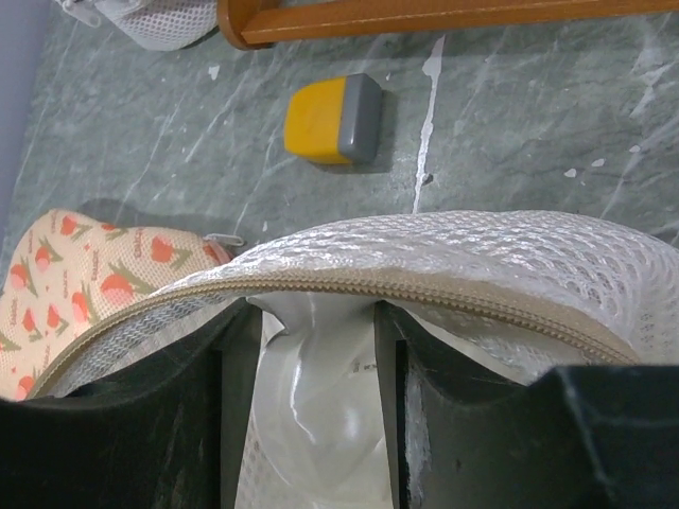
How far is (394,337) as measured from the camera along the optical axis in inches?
4.31

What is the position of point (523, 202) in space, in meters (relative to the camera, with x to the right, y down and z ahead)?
(0.081, -0.023, 0.204)

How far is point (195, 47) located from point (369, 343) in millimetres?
302

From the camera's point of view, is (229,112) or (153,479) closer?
(153,479)

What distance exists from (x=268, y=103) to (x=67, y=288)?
213mm

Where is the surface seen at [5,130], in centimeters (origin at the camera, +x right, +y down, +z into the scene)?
(-38.8, -14.3, 52.4)

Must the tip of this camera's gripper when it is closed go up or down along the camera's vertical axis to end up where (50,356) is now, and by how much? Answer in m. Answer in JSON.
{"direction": "down", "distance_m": 0.063}

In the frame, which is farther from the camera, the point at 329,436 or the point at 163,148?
the point at 163,148

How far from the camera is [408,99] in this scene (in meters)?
0.24

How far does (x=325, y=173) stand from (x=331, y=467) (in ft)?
0.52

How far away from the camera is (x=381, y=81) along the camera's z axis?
0.832 ft

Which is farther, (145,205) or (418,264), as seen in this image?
(145,205)

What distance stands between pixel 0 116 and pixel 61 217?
261 mm

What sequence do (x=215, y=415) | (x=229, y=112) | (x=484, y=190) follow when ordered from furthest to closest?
(x=229, y=112), (x=484, y=190), (x=215, y=415)

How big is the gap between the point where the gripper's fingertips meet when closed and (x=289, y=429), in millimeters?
48

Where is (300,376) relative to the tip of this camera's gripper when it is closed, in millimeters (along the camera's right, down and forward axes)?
(-6, 24, 10)

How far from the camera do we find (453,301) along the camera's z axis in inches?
3.78

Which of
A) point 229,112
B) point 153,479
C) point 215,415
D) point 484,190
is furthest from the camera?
point 229,112

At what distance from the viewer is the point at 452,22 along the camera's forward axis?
0.705ft

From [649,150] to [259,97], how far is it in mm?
226

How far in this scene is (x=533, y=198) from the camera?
0.20m

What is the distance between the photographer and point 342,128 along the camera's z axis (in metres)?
0.24

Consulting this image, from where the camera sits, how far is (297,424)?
16.4cm

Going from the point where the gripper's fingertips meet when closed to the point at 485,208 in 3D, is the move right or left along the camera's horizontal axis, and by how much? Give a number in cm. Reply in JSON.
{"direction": "right", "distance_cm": 7.4}

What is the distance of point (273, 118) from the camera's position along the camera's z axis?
298mm

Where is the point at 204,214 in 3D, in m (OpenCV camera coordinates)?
(-0.096, -0.028, 0.324)

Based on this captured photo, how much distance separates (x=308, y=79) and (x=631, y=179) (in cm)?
18.8
